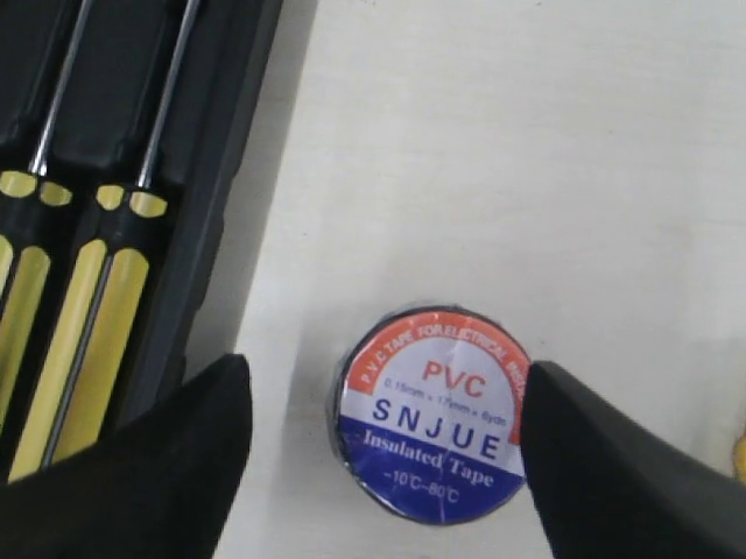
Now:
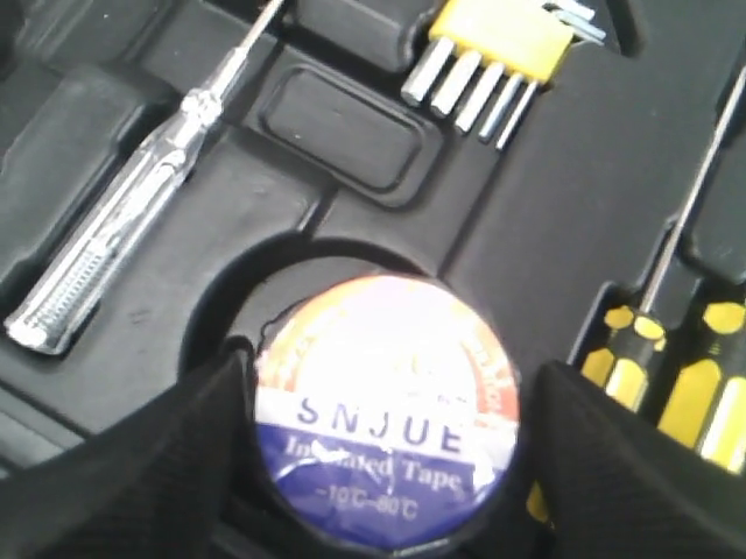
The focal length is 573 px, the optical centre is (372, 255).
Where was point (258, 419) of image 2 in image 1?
moved
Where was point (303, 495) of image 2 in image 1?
moved
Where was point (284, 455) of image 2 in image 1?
moved
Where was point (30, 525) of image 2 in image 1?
on the gripper
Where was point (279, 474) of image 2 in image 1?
moved
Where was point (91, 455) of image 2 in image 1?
on the gripper
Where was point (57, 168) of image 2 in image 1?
out of view
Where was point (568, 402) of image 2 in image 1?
on the gripper
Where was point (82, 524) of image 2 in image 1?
on the gripper
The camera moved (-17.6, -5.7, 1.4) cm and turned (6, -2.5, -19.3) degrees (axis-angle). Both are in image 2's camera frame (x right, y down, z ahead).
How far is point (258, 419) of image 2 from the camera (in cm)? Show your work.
In image 1: it moved, so can't triangulate
Estimated depth ≈ 9.4 cm
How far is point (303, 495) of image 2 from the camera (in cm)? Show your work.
In image 1: it moved, so can't triangulate
Estimated depth ≈ 9.1 cm
